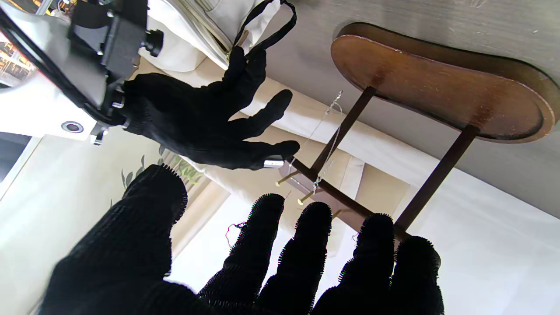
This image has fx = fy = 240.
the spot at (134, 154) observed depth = 80.8 cm
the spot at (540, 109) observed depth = 18.8 cm
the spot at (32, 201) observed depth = 80.4 cm
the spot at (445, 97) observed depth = 25.3 cm
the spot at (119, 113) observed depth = 17.4 cm
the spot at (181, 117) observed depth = 19.2 cm
